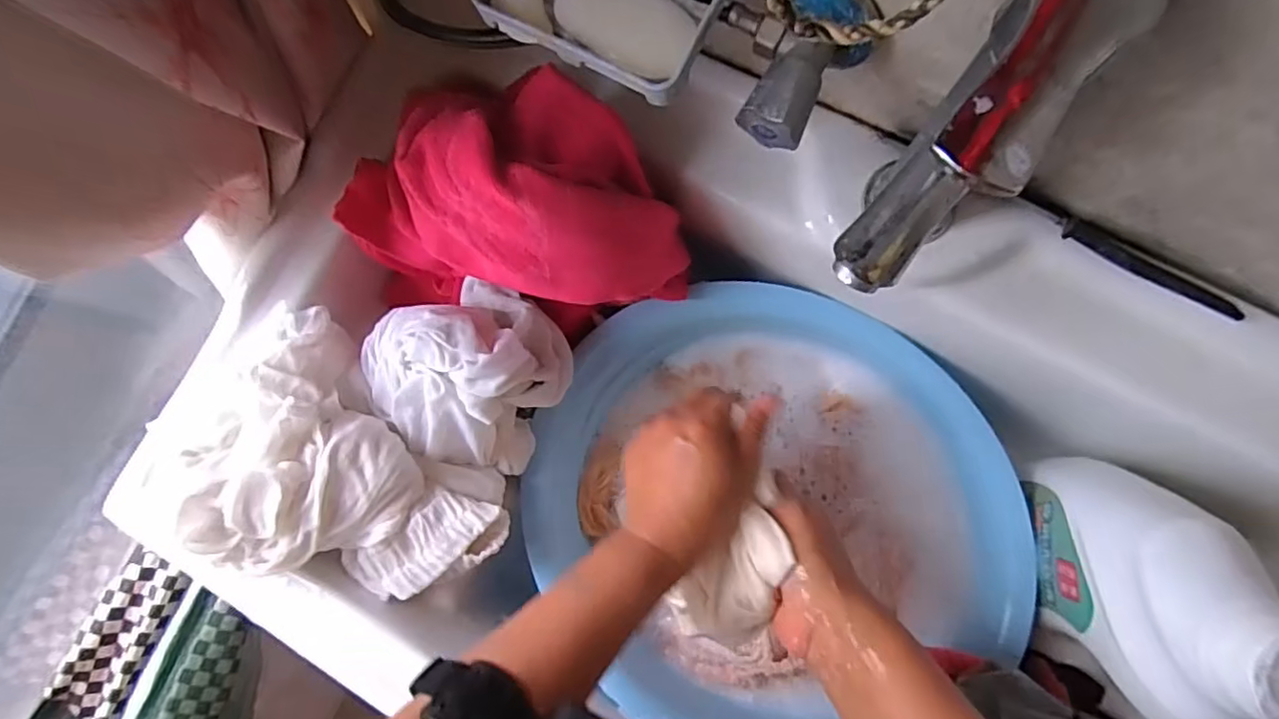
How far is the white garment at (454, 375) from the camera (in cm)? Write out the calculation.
Opposite edges: (383, 316), (551, 406)
Physical size ≈ 13.9 cm
Size in the image = sqrt((551 - 383)^2 + (406 - 316)^2) = 191 px
Focal length ≈ 610 px
Depth = focal length * physical size / size in the image = 610 * 13.9 / 191 = 44.4 cm
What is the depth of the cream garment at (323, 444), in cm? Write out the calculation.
Opposite edges: (251, 335), (486, 558)
Physical size ≈ 22.3 cm
Size in the image = sqrt((486 - 251)^2 + (558 - 335)^2) = 324 px
Depth = focal length * physical size / size in the image = 610 * 22.3 / 324 = 42.0 cm
